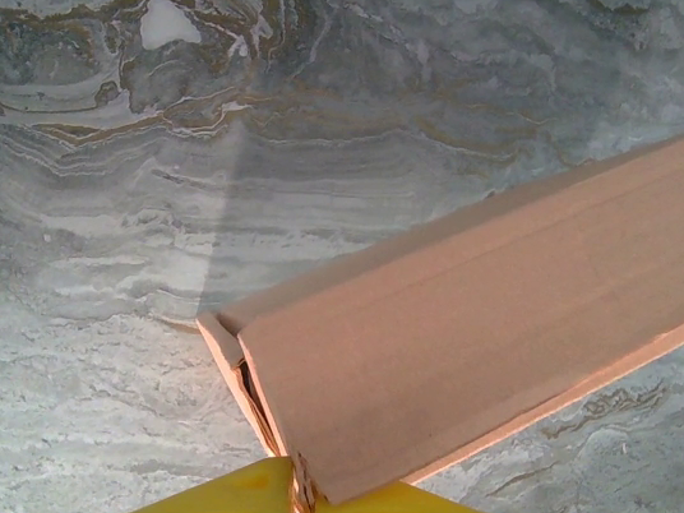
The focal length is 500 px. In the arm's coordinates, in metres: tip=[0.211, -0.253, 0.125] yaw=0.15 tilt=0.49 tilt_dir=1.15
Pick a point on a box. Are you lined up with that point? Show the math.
Box: pixel (386, 364)
Going straight down, the gripper lands at: (223, 373)
Error right in the picture ~ 0.016 m
Error up in the picture ~ 0.022 m
Picture right, in the arm's axes = (cos(yaw), sin(yaw)) = (cos(0.15), sin(0.15)) = (0.989, 0.149)
Picture up, in the arm's axes = (-sin(yaw), cos(yaw)) = (-0.149, 0.989)
Move = error right * picture right + error up * picture up = 0.016 * (0.989, 0.149) + 0.022 * (-0.149, 0.989) = (0.013, 0.024) m
New position = tip + move = (0.211, -0.253) + (0.013, 0.024) = (0.224, -0.229) m
Distance to move = sqrt(0.013**2 + 0.024**2) = 0.027 m
Lined up (within 0.02 m)? 0.027 >= 0.02, so no
